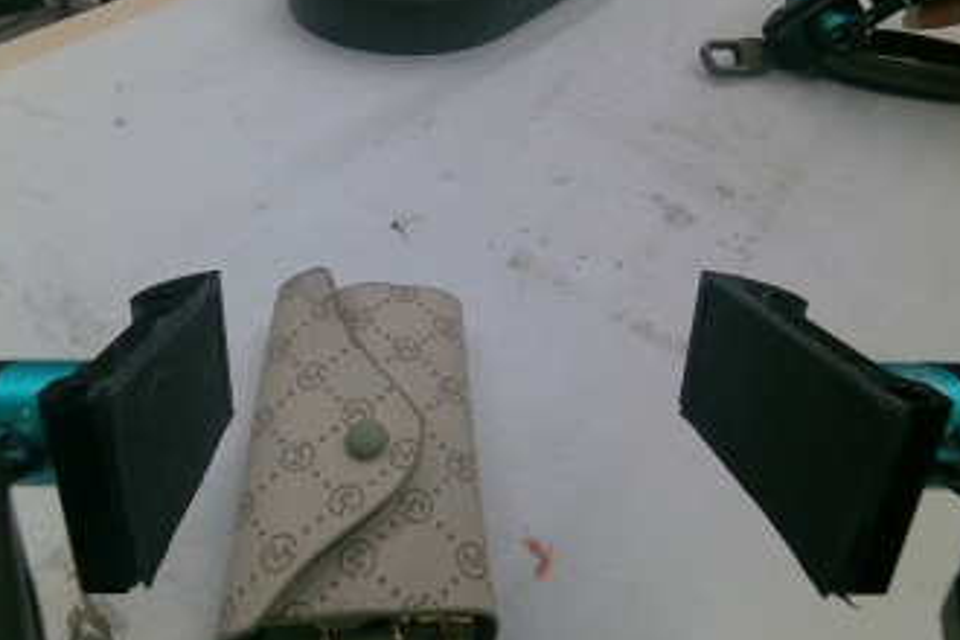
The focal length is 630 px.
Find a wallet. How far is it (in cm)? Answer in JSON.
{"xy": [362, 571], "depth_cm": 14.0}
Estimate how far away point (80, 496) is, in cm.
7.3
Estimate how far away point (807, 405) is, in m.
0.08
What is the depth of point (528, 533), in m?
0.17
